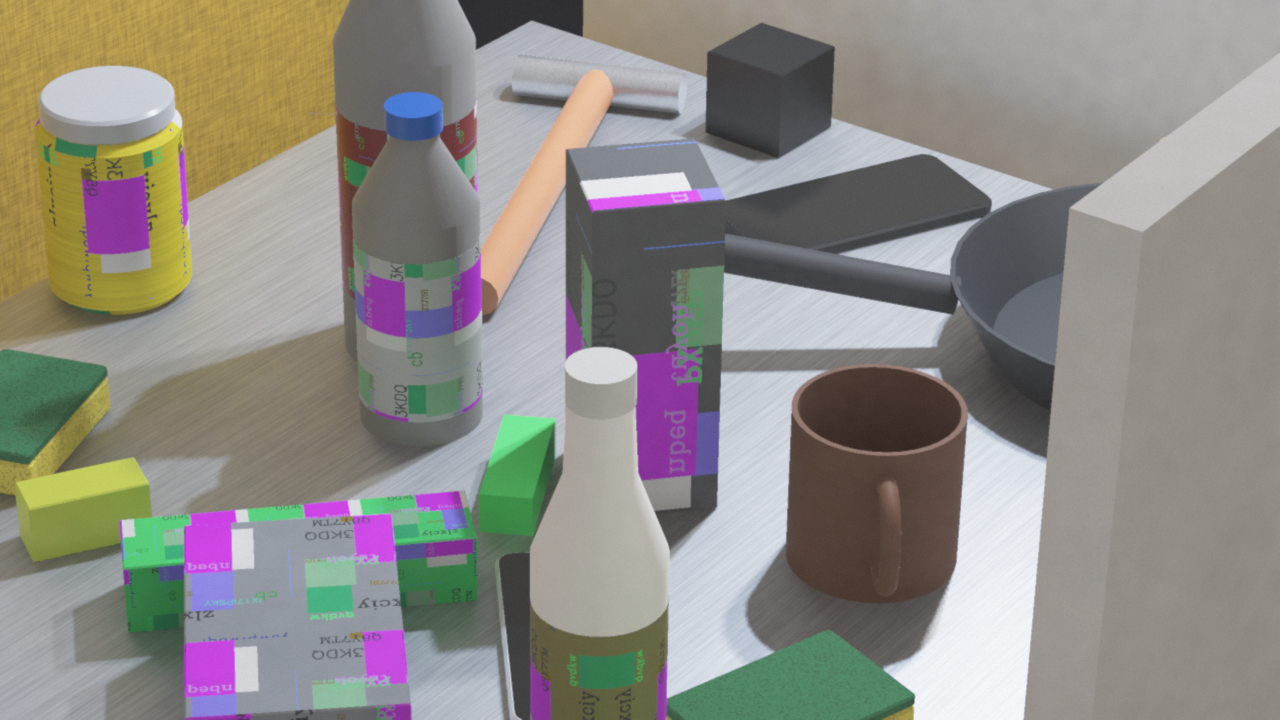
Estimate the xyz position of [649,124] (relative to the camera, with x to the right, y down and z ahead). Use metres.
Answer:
(0.006, -0.151, 2.034)

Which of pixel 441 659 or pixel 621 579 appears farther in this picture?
pixel 441 659

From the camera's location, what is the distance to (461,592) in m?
1.568

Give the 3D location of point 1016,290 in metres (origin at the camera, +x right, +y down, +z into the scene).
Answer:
(0.218, -0.040, 1.839)

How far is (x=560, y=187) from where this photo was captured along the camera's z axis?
192.7 centimetres

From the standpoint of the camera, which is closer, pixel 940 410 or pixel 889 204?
pixel 940 410

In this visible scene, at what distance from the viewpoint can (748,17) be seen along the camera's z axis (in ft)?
7.054

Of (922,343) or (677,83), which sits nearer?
(922,343)

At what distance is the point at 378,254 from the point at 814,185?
15.37 inches

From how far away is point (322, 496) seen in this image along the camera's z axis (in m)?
1.653

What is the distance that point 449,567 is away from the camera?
155.9cm

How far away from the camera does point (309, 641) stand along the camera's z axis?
143.3 cm

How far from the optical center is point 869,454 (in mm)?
1532

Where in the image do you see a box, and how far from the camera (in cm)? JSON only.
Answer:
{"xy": [653, 300], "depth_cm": 157.6}

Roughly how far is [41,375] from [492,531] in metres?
0.269

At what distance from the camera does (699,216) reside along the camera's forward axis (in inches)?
61.32

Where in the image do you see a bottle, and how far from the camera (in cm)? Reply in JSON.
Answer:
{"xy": [418, 284], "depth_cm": 164.6}

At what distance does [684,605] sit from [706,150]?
1.643ft

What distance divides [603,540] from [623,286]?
260 millimetres
